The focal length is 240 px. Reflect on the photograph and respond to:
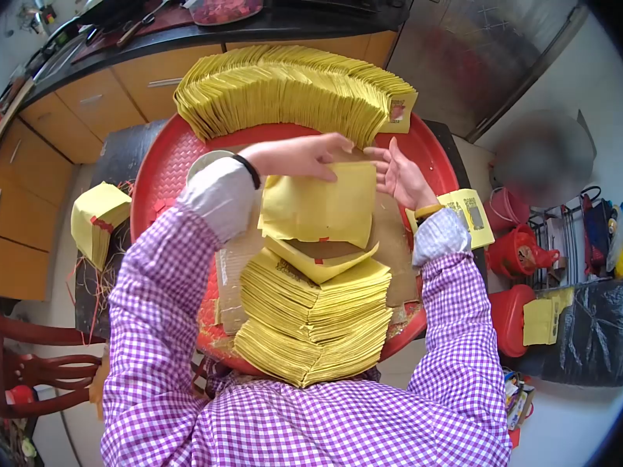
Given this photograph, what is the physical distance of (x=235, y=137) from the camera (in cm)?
52.6

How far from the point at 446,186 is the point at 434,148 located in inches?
4.19

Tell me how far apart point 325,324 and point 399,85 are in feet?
1.77

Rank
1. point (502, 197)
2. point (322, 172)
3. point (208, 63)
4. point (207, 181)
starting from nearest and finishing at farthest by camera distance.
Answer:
point (207, 181)
point (322, 172)
point (208, 63)
point (502, 197)

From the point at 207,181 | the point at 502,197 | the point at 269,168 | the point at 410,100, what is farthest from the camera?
the point at 502,197

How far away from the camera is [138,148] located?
0.50 meters

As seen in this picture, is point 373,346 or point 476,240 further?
point 476,240

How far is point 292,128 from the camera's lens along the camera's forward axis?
0.54 meters

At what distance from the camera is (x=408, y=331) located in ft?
1.45

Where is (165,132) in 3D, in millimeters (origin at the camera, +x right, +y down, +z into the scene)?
(-349, -245, 465)

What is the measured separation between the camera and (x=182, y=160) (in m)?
0.49

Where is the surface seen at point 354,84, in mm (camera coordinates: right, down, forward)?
(98, -320, 441)

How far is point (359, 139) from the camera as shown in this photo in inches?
20.18

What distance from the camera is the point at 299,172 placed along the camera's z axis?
31.3 cm

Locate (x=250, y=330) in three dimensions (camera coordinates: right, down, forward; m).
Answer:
(-0.079, 0.128, 0.290)

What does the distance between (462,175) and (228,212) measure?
0.64 meters

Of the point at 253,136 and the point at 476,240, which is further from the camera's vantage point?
the point at 253,136

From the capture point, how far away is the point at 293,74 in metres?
0.43

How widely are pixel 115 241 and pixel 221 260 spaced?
0.929 feet

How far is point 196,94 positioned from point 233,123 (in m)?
0.12

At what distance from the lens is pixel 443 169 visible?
53.6cm

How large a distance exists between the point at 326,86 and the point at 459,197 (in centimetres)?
38.1

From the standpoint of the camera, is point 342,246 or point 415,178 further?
point 342,246
